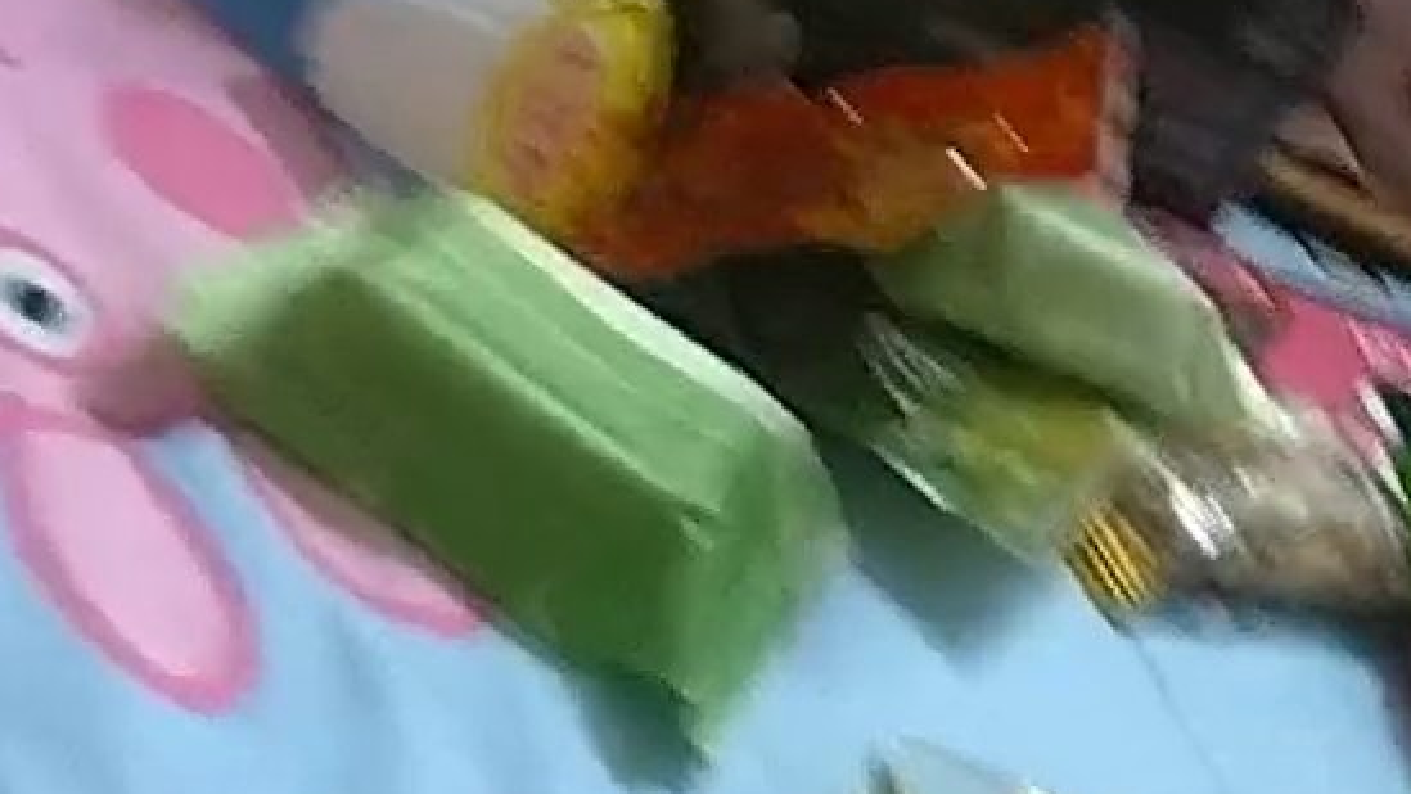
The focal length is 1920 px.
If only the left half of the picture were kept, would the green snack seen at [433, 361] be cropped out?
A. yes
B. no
B
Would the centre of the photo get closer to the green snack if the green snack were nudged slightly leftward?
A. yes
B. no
B
